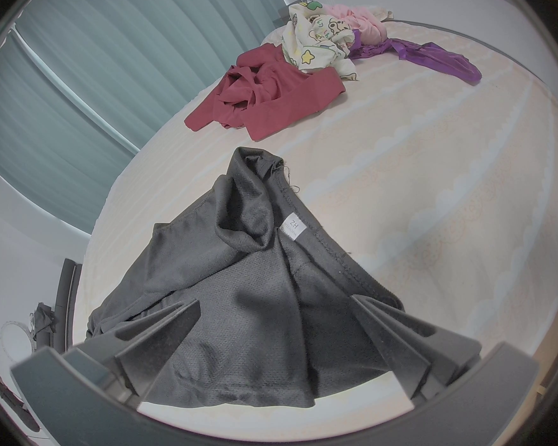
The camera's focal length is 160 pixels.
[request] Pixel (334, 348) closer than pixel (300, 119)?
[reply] yes
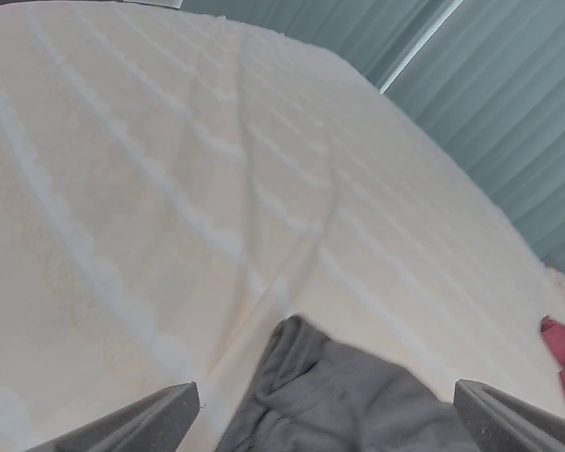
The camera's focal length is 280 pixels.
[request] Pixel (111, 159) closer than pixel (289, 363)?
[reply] no
